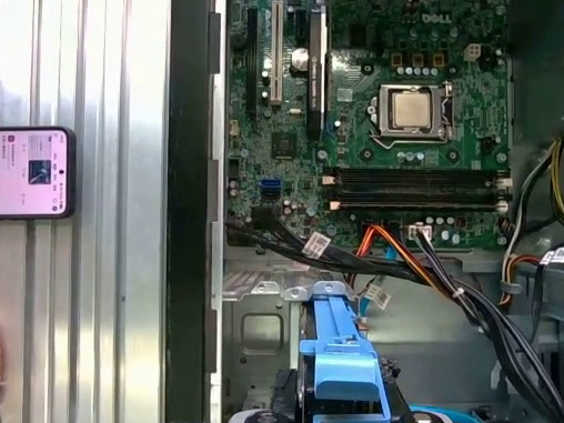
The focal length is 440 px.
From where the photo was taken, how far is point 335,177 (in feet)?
1.192

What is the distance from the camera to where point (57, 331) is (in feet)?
1.296

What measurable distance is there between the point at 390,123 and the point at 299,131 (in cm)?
7.8

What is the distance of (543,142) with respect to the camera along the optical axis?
14.48 inches

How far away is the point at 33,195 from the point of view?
1.267 feet

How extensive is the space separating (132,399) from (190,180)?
0.263 meters

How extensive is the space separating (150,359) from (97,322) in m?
0.057

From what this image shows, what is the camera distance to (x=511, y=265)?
34.6cm

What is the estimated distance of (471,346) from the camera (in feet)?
1.256

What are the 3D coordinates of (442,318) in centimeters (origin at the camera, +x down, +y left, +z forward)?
(9.6, -14.4, 38.5)

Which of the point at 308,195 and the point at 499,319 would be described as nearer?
the point at 499,319

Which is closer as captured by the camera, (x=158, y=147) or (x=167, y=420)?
(x=167, y=420)

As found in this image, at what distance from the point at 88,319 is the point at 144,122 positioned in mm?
180

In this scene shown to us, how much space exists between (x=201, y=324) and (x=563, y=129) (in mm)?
293

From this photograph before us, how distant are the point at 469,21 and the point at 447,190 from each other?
15.1cm

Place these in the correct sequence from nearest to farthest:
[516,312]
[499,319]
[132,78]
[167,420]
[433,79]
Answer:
[167,420] → [499,319] → [516,312] → [433,79] → [132,78]

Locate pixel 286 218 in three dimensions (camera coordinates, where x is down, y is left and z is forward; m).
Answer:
(0.006, -0.005, 0.373)

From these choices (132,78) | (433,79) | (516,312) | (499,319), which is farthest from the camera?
(132,78)

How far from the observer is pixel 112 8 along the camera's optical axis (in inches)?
15.83

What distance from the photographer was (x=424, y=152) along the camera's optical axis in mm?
372

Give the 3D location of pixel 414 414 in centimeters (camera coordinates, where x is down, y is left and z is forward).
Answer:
(5.2, -3.4, 10.9)

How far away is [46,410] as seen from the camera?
0.394 m
